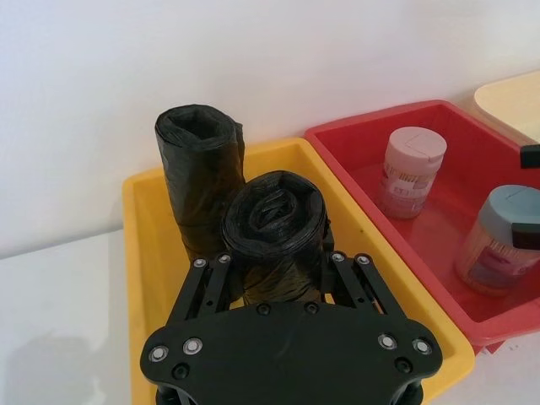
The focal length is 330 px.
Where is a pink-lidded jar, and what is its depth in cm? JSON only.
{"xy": [415, 149], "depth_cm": 30.3}
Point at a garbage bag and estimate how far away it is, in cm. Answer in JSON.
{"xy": [199, 139], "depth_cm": 18.2}
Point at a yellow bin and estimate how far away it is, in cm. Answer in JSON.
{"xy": [158, 265], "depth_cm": 29.8}
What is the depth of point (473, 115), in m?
0.38
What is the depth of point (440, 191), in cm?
38.5
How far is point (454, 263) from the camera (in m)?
0.31
